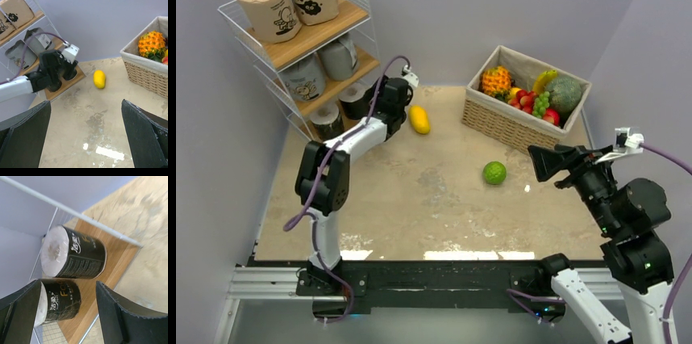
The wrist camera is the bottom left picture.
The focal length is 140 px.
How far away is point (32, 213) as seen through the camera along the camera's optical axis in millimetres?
420

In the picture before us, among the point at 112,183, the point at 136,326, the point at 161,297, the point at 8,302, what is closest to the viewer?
the point at 136,326

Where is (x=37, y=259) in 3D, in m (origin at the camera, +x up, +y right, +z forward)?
(0.003, -0.181, 0.518)

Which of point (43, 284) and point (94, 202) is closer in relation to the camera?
point (43, 284)

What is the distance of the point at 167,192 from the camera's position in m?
0.24

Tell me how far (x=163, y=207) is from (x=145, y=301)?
0.16m

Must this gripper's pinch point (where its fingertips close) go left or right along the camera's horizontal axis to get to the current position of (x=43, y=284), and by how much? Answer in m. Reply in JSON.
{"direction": "left", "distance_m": 0.066}

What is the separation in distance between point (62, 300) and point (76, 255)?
4.40 inches

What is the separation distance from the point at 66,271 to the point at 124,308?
0.17m

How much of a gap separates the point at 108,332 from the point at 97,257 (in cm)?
17.8

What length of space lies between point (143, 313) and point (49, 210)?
0.41 metres

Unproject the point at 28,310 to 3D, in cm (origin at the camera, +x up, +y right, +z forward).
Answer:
(-4.0, -4.4, 10.6)

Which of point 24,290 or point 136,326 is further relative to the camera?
point 24,290

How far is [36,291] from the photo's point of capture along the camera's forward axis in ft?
0.41

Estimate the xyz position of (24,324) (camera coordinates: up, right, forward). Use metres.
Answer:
(-0.048, -0.044, 0.097)

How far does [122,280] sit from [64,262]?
12.4 centimetres

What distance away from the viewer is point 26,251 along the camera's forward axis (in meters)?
0.50

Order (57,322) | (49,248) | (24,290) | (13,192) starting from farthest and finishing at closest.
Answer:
1. (57,322)
2. (13,192)
3. (49,248)
4. (24,290)

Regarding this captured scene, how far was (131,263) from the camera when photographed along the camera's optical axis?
0.26 meters

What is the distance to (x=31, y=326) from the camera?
0.11m

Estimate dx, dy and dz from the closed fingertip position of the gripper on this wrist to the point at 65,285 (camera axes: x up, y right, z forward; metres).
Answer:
(-0.033, -0.026, 0.164)

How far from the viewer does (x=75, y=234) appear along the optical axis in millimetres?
240

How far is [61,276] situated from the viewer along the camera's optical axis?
0.24 meters

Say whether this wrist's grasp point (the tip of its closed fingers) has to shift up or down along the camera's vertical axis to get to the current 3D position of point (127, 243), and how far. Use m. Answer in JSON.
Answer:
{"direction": "up", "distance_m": 0.057}

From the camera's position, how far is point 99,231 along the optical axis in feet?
1.03

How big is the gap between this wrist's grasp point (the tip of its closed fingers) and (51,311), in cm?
14.8

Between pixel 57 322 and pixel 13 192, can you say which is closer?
pixel 13 192
